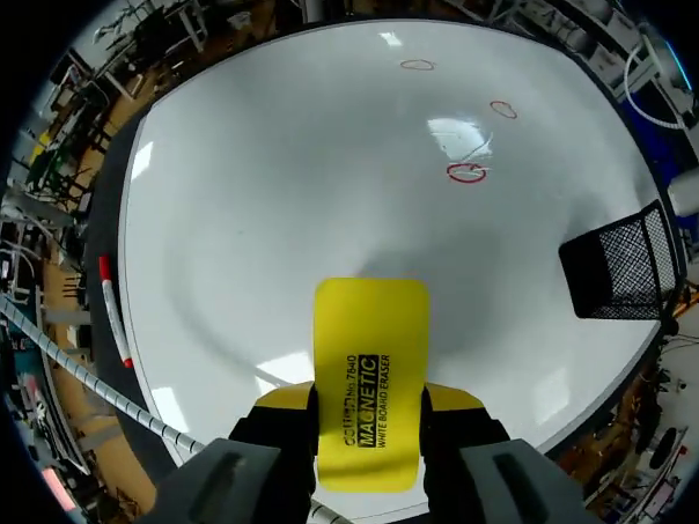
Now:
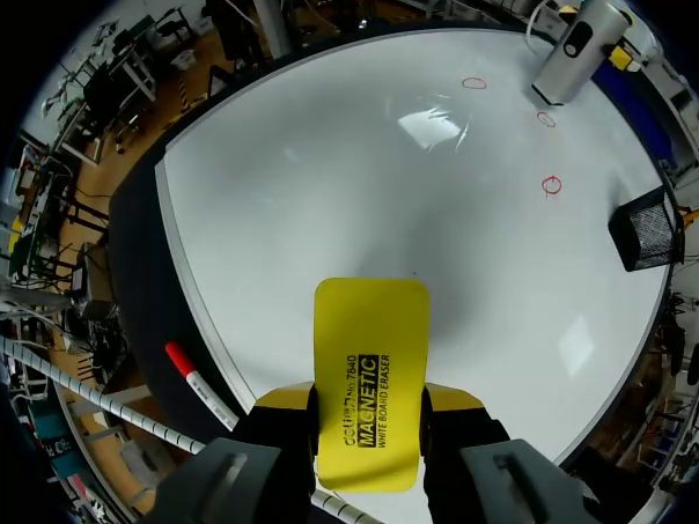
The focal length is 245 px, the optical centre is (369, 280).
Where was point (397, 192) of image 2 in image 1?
[260, 159]
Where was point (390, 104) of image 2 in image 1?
[305, 82]
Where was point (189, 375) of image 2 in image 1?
[104, 282]
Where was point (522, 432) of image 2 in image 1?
hidden
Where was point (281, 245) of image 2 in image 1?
[173, 195]
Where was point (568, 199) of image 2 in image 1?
[491, 195]
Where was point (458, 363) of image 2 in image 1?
[254, 336]
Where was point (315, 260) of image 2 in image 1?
[184, 210]
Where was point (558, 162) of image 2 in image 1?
[495, 152]
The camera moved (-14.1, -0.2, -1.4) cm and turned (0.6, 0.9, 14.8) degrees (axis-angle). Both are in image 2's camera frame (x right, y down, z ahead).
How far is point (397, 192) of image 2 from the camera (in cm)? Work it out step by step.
Same point in image 1: (260, 159)
Lens distortion: too large to triangulate
Depth ≈ 18.7 cm
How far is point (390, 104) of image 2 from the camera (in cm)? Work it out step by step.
Same point in image 1: (305, 82)
Lens distortion: too large to triangulate
Depth ≈ 20.0 cm
